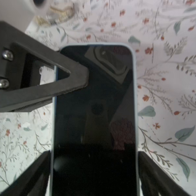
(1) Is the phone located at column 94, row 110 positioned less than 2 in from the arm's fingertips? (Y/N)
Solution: Y
